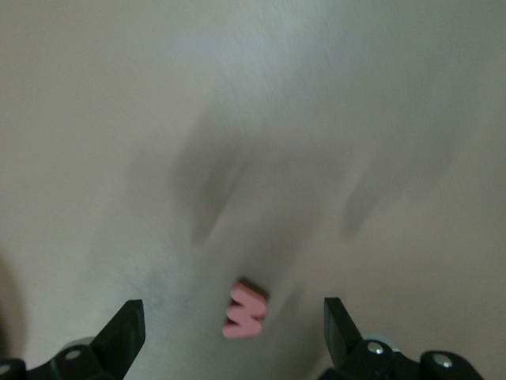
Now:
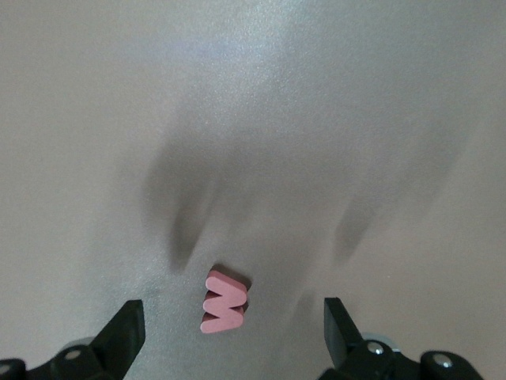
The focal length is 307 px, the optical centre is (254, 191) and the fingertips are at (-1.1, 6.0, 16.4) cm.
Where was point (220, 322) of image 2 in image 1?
[241, 329]
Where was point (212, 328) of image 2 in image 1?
[233, 334]
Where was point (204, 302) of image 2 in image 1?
[227, 309]
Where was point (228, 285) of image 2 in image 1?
[250, 297]
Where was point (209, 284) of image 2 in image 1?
[234, 294]
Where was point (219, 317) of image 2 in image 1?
[240, 324]
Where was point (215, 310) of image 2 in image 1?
[237, 318]
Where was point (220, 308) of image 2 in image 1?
[241, 316]
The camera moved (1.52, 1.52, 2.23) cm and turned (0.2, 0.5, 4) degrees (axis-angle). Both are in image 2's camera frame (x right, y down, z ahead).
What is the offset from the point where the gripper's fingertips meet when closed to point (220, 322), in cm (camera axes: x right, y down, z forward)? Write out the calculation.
Same point in image 1: (241, 329)
Lens distortion: small
Corrected for the turn = (241, 329) rotated by (-0.2, -0.5, -4) degrees = (248, 331)
Parallax in x = 248 − 220 = 28 px
Pixels from centre = 248 − 254 = -6 px
Depth = (focal length × move right − pixels from centre × move ahead) ÷ parallax = (307 × 1.52 − (-6) × 2.23) ÷ 28 = (466.64 − (-13.38)) ÷ 28 = 480.02 ÷ 28 = 17.1 cm
Right of the camera = (x − centre x) × depth ÷ focal length = (220 − 254) × 17.1 ÷ 307 = -1.9 cm
Down from the camera = (y − centre y) × depth ÷ focal length = (322 − 191) × 17.1 ÷ 307 = 7.3 cm
From the fingertips = (right, down, depth) − fingertips = (-1.9, 7.3, 17.1) − (-1.1, 6.0, 16.4) = (-0.8, 1.3, 0.7) cm
Between the fingers? maybe
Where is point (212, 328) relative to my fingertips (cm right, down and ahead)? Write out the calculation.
Same point in image 1: (233, 334)
Lens distortion: small
Corrected for the turn = (233, 334) rotated by (-0.2, -0.5, -4) degrees = (240, 337)
Parallax in x = 240 − 212 = 28 px
Pixels from centre = 240 − 254 = -14 px
Depth = (focal length × move right − pixels from centre × move ahead) ÷ parallax = (307 × 1.52 − (-14) × 2.23) ÷ 28 = (466.64 − (-31.22)) ÷ 28 = 497.86 ÷ 28 = 17.8 cm
Right of the camera = (x − centre x) × depth ÷ focal length = (212 − 254) × 17.8 ÷ 307 = -2.4 cm
Down from the camera = (y − centre y) × depth ÷ focal length = (328 − 191) × 17.8 ÷ 307 = 7.9 cm
From the fingertips = (right, down, depth) − fingertips = (-2.4, 7.9, 17.8) − (-1.1, 6.0, 16.4) = (-1.3, 1.9, 1.4) cm
Between the fingers? no
